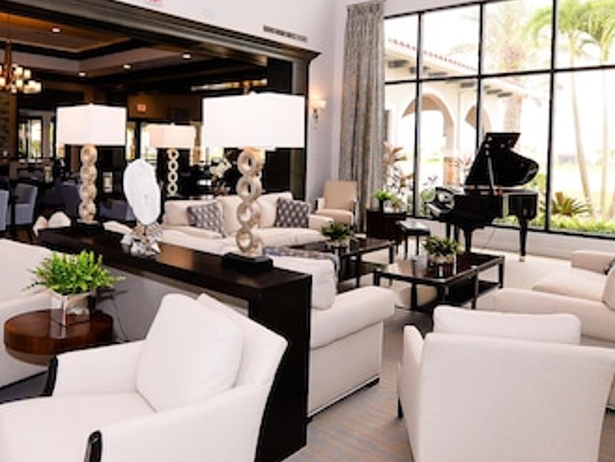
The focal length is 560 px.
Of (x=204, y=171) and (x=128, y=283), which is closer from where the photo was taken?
(x=128, y=283)

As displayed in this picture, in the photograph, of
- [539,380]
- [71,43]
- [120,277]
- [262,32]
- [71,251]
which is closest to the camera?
[539,380]

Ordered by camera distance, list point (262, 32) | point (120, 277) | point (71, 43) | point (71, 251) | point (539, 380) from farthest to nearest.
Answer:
1. point (71, 43)
2. point (262, 32)
3. point (71, 251)
4. point (120, 277)
5. point (539, 380)

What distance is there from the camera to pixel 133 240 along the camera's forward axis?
11.4ft

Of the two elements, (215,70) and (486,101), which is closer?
(486,101)

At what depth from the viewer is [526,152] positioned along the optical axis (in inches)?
359

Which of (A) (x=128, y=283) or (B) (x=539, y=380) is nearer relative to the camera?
(B) (x=539, y=380)

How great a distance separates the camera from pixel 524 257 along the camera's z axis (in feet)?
27.4

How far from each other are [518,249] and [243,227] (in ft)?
23.2

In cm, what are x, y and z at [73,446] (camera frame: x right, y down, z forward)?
(-81, 73, 194)

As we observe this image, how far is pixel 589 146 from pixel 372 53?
378cm

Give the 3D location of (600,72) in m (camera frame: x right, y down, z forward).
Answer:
(4.21, -2.34, 8.30)

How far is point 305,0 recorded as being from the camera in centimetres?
974

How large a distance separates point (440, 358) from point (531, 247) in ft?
23.8

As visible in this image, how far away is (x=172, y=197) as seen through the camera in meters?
9.44

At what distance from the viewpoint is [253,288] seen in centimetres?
259

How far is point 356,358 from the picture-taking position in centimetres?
360

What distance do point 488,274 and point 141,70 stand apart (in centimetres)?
931

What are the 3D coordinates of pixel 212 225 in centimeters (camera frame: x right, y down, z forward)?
(-116, -9, 665)

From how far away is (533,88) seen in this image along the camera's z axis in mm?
8867

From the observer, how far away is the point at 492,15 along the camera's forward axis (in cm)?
900

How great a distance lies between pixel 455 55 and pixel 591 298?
20.6ft

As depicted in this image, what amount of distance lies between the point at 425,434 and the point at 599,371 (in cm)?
73
